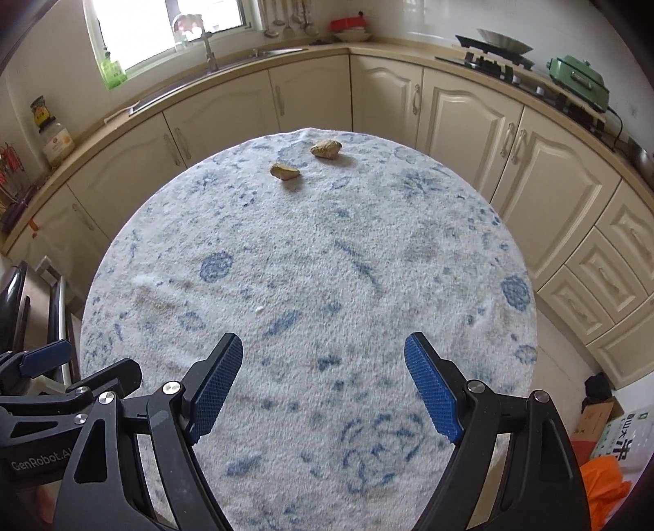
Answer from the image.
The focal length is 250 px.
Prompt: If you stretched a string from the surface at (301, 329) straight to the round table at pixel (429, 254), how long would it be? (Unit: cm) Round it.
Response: My estimate is 14 centimeters.

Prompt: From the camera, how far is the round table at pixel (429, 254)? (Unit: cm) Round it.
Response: Roughly 23 centimeters from the viewpoint.

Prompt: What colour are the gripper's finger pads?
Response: Blue.

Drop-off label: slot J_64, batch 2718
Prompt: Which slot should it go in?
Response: It should go in slot J_64.

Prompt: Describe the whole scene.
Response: A round table covered with a white cloth with a blue floral pattern stands in a kitchen, with two small tan-brown lumps near its far edge. Cream cabinets and a counter with a sink and a gas hob curve around behind it. Black gripper jaws with blue pads reach in from the bottom of the view.

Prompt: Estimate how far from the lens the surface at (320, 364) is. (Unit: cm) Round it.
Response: Around 18 centimeters.

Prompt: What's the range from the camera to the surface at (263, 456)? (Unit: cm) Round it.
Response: I'd say 14 centimeters.

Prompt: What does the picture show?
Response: A robot gripper is open over a round table in a kitchen, with two small brownish lumps on the tablecloth.

